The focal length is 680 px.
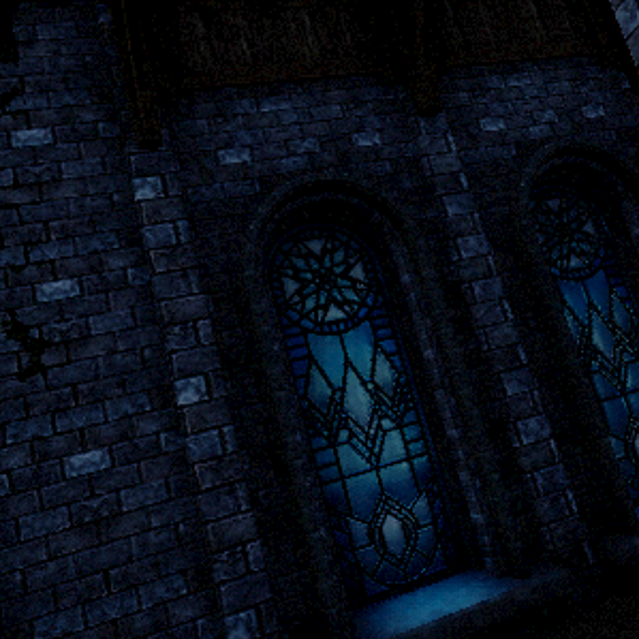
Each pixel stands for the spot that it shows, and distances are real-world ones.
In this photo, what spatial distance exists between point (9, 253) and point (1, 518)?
2186 millimetres

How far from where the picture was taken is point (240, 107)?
6.94 meters

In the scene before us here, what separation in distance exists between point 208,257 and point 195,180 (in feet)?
2.62

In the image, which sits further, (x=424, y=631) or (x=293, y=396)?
(x=293, y=396)

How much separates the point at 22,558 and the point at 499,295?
484 centimetres

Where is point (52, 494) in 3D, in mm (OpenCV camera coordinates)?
(-2116, 1371, 5719)

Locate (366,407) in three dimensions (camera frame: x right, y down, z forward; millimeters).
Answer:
(482, 846, 6873)

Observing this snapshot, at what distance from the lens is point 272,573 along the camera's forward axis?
5.93 meters

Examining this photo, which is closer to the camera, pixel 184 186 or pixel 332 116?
pixel 184 186

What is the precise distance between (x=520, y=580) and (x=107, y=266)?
461cm

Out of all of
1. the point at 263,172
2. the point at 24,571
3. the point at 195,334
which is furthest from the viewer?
the point at 263,172

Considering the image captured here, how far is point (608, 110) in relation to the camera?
8.03 m

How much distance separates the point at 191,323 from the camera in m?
6.22

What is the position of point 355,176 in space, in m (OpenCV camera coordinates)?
(0.39, -1.52, 7.04)

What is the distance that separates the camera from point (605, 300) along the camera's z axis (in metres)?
7.81

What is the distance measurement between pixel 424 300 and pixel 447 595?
2.70 meters

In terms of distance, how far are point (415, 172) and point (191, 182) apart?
7.75ft

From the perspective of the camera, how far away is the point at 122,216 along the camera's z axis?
639 centimetres

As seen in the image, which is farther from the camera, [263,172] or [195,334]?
[263,172]

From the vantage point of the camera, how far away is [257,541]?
590cm

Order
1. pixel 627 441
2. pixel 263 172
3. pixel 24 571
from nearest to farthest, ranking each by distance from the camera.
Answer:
pixel 24 571, pixel 263 172, pixel 627 441

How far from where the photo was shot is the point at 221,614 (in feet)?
18.8

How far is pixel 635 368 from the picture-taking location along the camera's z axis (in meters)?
7.67
